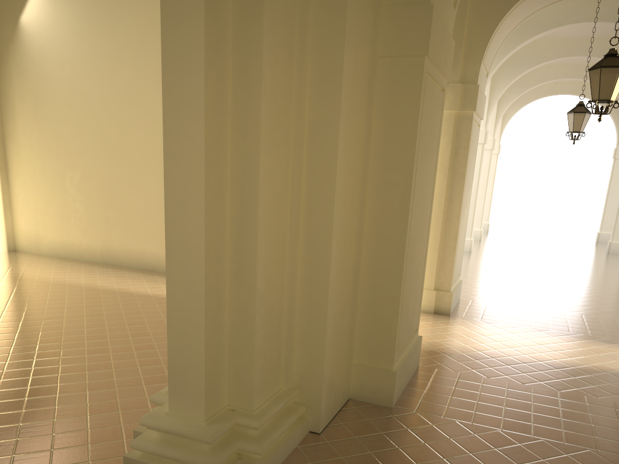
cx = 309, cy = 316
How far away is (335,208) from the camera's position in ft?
15.2

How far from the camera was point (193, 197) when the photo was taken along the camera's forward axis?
382 centimetres

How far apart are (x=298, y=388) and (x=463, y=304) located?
6558 millimetres

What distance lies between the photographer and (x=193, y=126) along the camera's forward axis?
3.69m

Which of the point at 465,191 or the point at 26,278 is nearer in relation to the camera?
the point at 465,191

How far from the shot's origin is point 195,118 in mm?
3671

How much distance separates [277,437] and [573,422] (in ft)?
11.0

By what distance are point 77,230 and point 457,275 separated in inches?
356

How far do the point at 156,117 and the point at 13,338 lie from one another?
611 centimetres

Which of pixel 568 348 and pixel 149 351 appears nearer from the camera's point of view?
pixel 149 351

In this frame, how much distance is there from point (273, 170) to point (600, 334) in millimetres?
7439

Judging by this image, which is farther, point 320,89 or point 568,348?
point 568,348

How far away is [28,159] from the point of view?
1299cm

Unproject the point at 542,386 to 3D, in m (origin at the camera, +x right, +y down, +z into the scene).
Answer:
(2.95, 0.89, 6.70)

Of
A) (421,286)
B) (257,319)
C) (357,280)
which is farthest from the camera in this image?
(421,286)

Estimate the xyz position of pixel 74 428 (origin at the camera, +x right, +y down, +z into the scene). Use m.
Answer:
(-2.24, 1.07, 5.05)

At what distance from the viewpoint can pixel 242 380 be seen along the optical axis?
14.6 feet

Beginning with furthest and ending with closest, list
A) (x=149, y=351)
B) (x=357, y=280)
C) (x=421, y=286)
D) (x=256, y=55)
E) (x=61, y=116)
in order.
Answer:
(x=61, y=116) → (x=149, y=351) → (x=421, y=286) → (x=357, y=280) → (x=256, y=55)

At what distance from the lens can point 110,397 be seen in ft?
18.8

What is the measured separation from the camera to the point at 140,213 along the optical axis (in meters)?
12.1

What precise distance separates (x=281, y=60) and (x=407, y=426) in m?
3.60

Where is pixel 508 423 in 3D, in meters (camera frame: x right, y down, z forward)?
(2.12, 1.14, 5.64)

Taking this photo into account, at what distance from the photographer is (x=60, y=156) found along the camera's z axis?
1259 cm
